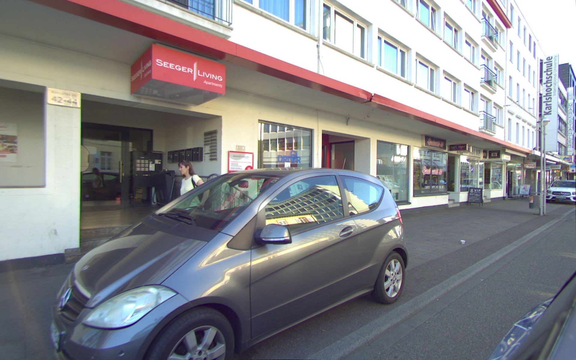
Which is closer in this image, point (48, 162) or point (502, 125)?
point (48, 162)

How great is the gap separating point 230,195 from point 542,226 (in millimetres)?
11390

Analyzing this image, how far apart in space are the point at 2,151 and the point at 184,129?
3.72 meters

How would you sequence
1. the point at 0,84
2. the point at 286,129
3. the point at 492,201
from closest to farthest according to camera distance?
the point at 0,84 → the point at 286,129 → the point at 492,201

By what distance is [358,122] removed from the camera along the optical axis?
32.9 feet

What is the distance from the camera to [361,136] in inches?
422

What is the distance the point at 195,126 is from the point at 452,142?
13.5 meters

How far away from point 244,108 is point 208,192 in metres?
4.37

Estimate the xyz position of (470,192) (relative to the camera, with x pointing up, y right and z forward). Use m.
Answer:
(-0.87, 10.88, 17.40)

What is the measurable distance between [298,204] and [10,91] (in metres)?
6.03

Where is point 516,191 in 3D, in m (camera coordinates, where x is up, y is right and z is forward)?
(-1.30, 20.82, 26.67)

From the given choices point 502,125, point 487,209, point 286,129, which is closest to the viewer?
point 286,129

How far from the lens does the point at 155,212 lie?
3.15 metres

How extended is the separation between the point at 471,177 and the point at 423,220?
11.3 m

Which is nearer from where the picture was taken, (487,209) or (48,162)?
(48,162)

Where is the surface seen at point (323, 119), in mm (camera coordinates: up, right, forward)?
(1625, 1169, 8855)

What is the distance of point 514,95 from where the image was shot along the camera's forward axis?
24.0 meters

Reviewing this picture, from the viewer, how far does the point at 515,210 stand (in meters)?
14.3

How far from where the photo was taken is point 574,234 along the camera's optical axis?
27.8ft

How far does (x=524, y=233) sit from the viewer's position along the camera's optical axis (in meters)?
8.35

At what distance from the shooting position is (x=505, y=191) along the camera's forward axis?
74.0ft

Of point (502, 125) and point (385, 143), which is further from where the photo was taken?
point (502, 125)

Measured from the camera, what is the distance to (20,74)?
4392mm
